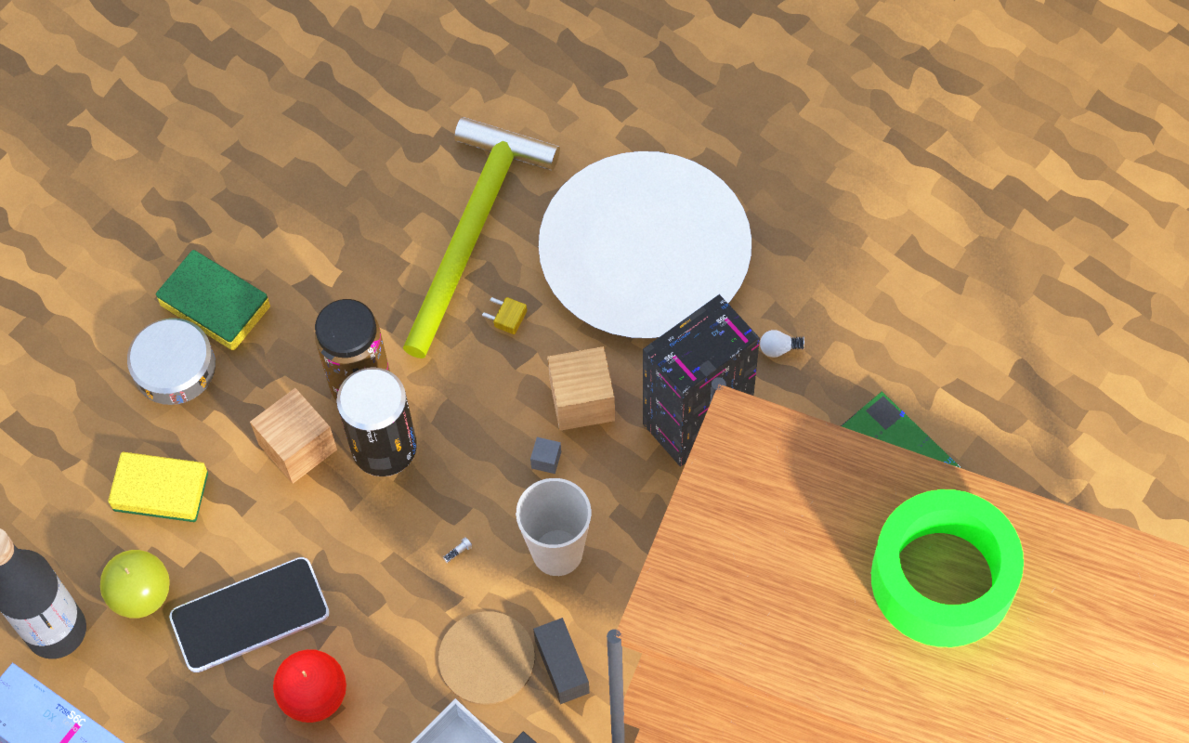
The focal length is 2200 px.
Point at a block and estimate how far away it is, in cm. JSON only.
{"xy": [561, 660], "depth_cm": 207.4}
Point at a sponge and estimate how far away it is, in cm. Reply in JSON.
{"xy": [213, 299], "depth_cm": 226.0}
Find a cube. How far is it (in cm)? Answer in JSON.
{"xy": [545, 455], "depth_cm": 217.8}
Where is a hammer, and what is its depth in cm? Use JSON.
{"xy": [474, 217], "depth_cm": 229.6}
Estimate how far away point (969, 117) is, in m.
2.365
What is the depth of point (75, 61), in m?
2.420
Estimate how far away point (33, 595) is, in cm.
199.4
